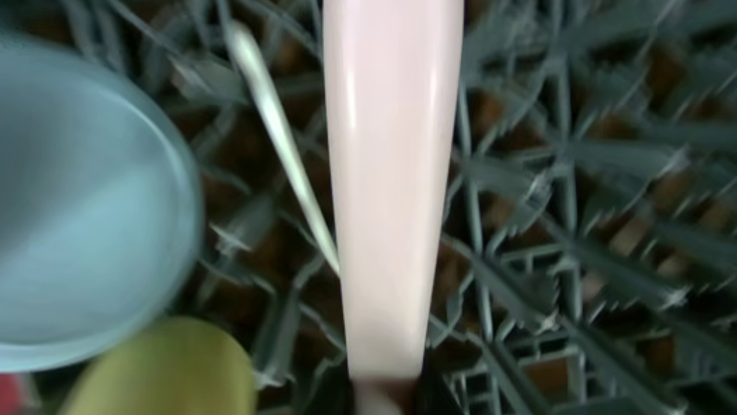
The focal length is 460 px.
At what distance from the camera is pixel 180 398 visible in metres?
0.162

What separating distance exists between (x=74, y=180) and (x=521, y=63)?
0.197 meters

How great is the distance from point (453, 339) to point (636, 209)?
0.126 meters

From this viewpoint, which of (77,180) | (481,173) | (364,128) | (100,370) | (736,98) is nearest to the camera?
(364,128)

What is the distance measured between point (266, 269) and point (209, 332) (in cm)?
4.5

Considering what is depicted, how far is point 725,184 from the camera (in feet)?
0.815

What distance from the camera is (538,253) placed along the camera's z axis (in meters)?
0.246

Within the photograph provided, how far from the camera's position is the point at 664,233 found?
0.250 metres

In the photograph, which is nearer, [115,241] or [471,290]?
[115,241]

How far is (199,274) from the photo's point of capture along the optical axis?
239 millimetres

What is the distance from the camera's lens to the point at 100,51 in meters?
0.213

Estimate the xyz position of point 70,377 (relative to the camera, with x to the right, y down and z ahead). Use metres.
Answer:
(-0.139, 0.080, 0.213)

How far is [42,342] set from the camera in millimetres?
138

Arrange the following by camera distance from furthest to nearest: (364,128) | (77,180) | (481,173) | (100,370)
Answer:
1. (481,173)
2. (100,370)
3. (77,180)
4. (364,128)

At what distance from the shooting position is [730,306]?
0.870ft

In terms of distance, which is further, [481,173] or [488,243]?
[488,243]

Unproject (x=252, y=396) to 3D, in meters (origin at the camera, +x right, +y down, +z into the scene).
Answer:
(-0.055, 0.090, 0.217)

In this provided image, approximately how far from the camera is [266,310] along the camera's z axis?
9.70 inches

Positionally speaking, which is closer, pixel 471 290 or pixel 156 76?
pixel 156 76

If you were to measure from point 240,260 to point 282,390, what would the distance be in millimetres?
78

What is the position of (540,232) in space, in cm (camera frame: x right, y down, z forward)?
(9.4, 1.3, 24.5)
